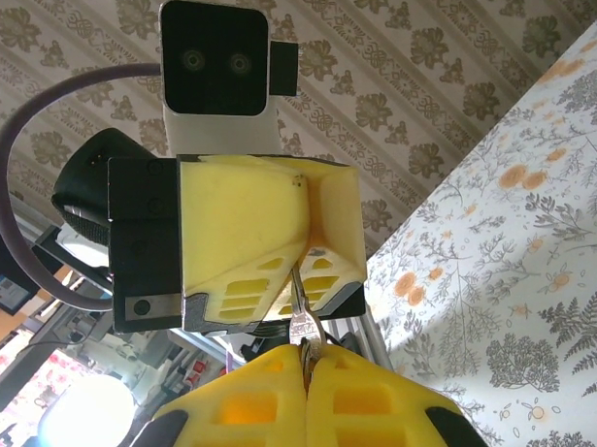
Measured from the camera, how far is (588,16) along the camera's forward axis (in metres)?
0.638

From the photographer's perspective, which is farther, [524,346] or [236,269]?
[524,346]

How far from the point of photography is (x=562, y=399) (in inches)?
10.94

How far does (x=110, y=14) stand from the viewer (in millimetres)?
613

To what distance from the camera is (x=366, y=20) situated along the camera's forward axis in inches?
24.78

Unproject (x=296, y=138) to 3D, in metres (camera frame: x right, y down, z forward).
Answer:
(-0.003, -0.155, 0.687)

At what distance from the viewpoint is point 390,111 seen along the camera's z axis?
67.7 cm

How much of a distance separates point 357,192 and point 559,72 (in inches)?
24.66

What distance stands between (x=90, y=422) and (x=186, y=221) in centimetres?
67.3

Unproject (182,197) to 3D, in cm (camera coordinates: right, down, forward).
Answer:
(-2.8, -0.6, 9.3)

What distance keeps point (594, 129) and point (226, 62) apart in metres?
0.458

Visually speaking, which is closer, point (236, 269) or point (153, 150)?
point (236, 269)

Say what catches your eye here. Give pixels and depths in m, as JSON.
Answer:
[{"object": "silvery key", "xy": [306, 327], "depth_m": 0.090}]

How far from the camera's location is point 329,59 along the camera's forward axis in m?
0.647

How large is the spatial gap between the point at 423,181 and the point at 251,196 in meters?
0.688

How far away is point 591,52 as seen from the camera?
52.3cm

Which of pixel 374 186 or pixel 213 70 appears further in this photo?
pixel 374 186

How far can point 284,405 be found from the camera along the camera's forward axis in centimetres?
6.5
